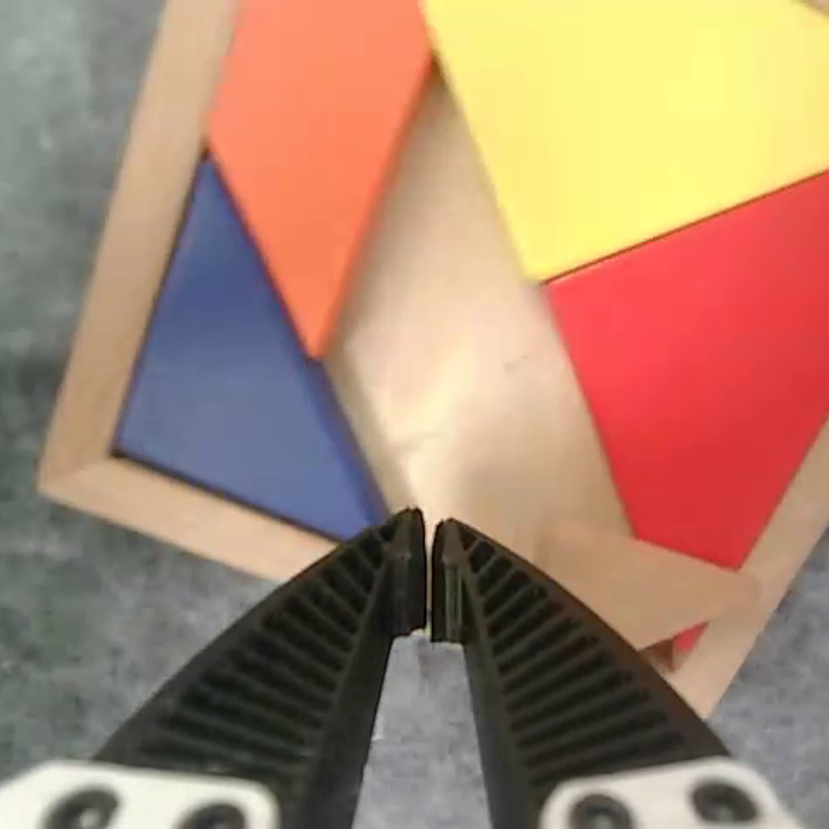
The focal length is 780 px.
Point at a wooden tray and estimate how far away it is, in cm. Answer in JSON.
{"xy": [116, 259], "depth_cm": 11.7}
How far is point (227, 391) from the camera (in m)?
0.12
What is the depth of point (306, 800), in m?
0.08
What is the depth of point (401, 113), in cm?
11.1
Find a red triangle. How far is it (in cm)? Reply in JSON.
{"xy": [750, 346], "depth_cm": 12.1}
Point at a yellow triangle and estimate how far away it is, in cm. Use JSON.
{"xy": [664, 121], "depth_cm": 11.2}
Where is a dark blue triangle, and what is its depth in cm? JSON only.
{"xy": [234, 398], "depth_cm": 12.3}
